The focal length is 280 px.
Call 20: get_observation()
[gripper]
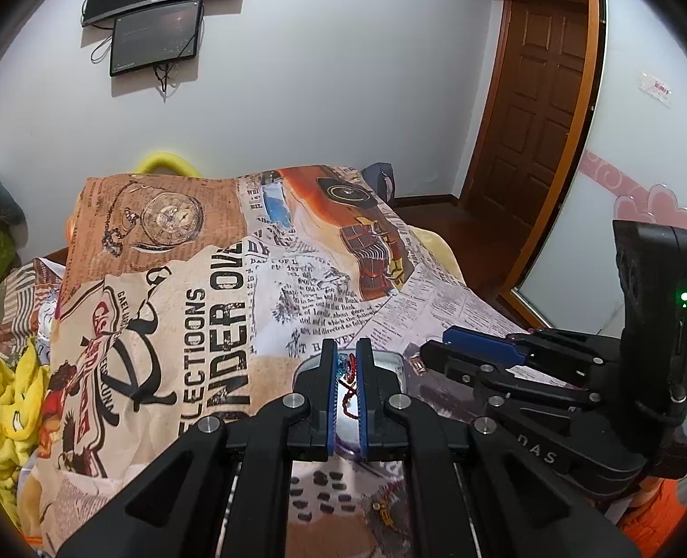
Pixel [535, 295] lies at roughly 1087 mm from the camera.
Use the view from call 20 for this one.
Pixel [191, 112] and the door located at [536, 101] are 1998 mm apart.
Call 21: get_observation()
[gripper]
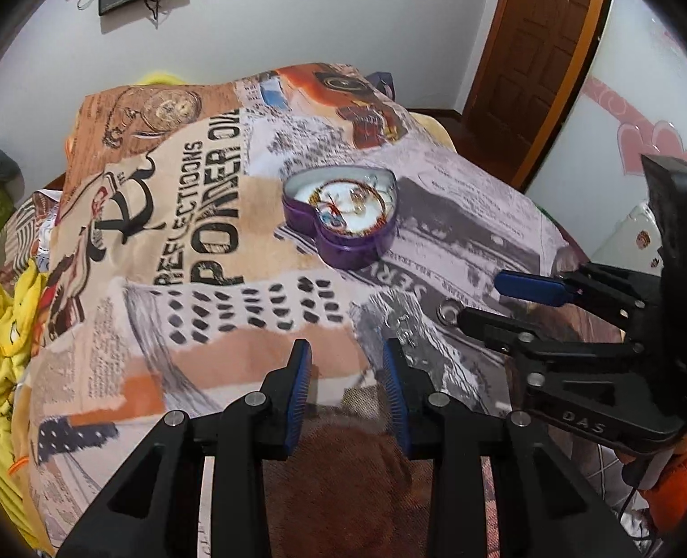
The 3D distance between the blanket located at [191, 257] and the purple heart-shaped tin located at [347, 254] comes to 121 mm.
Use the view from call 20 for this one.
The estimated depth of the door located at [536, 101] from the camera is 1180 mm.
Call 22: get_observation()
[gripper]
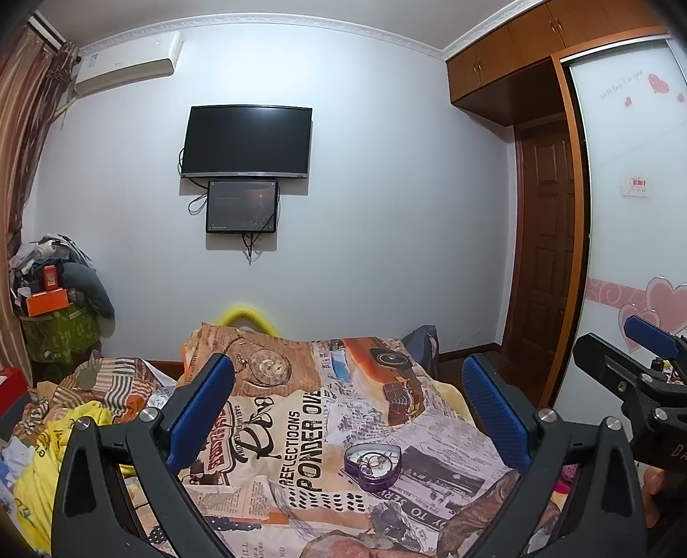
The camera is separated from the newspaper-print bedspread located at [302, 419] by 521 mm.
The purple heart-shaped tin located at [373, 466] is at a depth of 389 mm.
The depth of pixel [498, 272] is 2078 mm.
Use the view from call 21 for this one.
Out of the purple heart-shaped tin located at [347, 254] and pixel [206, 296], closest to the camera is pixel [206, 296].
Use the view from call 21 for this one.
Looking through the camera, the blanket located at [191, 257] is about 190 mm away.
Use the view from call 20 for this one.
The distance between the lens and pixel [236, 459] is 63 mm.
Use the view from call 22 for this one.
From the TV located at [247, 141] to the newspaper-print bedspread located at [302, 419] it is 1404 mm.
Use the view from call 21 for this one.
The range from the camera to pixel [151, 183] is 224 mm.
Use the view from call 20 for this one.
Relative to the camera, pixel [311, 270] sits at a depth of 361 mm.
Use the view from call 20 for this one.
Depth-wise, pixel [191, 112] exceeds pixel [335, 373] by 831 mm.
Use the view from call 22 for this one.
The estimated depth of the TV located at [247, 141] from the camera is 1330 mm.
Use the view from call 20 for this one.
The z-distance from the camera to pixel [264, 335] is 259 mm.
